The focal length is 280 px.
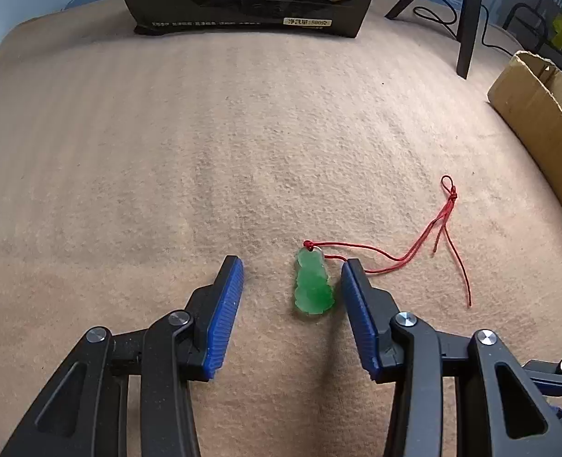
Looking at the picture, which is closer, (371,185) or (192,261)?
(192,261)

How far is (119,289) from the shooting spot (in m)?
0.11

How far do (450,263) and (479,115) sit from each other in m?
0.16

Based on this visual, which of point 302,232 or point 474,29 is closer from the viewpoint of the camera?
point 302,232

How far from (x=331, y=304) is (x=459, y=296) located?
2.82 inches

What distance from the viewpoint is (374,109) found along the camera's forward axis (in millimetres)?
178

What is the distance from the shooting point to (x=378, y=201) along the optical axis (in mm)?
145

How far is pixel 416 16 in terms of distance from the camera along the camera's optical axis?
11.40 inches

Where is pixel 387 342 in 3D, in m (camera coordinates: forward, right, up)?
(0.073, 0.030, -0.034)

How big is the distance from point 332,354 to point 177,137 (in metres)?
0.14

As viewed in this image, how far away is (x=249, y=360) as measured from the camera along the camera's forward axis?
0.354 ft

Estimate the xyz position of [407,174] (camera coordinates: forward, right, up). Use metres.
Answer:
(0.156, 0.076, 0.031)

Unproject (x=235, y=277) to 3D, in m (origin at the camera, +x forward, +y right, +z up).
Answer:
(0.109, -0.018, -0.019)

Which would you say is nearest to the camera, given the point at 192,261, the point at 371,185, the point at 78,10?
the point at 192,261

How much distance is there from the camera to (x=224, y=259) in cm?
12.5

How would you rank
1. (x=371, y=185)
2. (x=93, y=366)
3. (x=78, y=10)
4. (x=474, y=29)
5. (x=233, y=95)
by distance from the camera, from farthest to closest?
(x=78, y=10), (x=474, y=29), (x=233, y=95), (x=371, y=185), (x=93, y=366)

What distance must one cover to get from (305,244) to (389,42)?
24.5cm

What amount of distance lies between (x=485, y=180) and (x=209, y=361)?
0.656 ft

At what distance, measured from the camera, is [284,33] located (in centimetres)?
21.5

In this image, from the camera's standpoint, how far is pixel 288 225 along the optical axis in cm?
13.5

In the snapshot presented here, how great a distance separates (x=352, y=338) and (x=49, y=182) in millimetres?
188

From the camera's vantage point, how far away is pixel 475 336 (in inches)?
2.57

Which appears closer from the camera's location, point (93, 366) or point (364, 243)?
point (93, 366)
